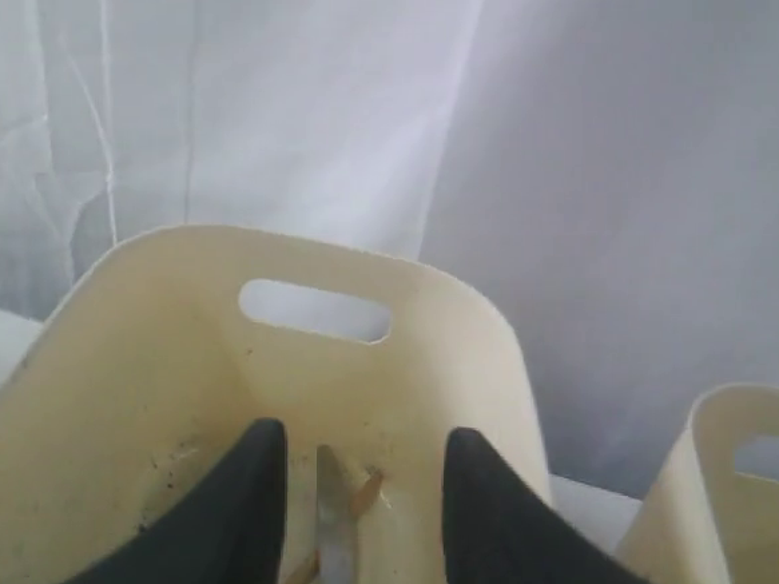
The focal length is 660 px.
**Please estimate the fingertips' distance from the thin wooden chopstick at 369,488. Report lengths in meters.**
0.260 meters

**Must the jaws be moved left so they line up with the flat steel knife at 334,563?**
Yes

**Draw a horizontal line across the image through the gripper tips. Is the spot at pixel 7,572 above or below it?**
Below

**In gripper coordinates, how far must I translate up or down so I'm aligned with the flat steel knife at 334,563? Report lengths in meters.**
Down by 0.174 meters

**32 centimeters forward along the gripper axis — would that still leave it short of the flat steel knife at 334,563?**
No

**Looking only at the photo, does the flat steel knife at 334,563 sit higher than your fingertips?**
No

